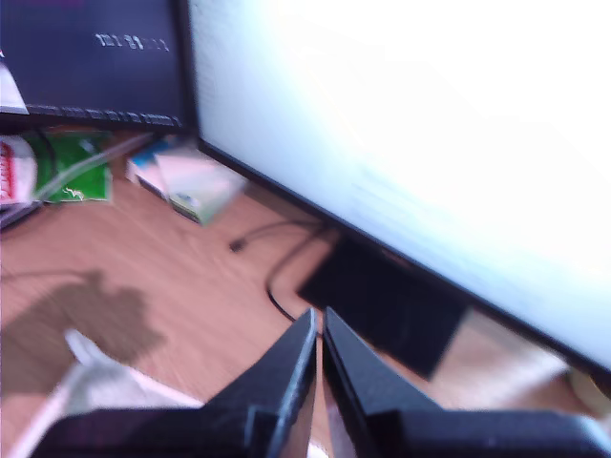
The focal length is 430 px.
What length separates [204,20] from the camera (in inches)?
15.34

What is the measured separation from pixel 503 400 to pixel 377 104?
0.338m

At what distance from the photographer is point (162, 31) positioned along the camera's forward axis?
41.5 centimetres

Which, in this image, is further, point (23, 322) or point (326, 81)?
point (23, 322)

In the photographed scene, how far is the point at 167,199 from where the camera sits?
22.82 inches

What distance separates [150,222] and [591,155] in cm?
49.2

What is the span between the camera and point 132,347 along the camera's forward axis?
465 millimetres

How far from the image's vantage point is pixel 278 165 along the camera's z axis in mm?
446

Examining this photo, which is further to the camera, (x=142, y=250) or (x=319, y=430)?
(x=142, y=250)

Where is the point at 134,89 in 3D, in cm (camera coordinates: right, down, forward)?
(-18.9, -15.2, 46.2)

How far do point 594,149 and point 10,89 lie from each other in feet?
1.793

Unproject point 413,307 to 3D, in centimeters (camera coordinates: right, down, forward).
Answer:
(12.0, 9.0, 50.9)

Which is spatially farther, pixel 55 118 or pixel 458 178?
pixel 55 118

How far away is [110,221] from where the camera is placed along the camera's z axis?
566mm

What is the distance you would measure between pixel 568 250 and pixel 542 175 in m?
0.064

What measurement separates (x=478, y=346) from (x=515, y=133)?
293 millimetres

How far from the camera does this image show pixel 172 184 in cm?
54.4

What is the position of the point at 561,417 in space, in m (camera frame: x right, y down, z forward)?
(0.032, 0.024, 0.056)

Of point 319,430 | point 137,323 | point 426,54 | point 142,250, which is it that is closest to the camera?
point 426,54

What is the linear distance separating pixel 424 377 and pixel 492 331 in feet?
0.351

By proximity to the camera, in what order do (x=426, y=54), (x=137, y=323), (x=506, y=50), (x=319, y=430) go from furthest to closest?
(x=137, y=323) → (x=319, y=430) → (x=426, y=54) → (x=506, y=50)

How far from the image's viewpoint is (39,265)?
518 millimetres

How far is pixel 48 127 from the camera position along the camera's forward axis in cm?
62.2
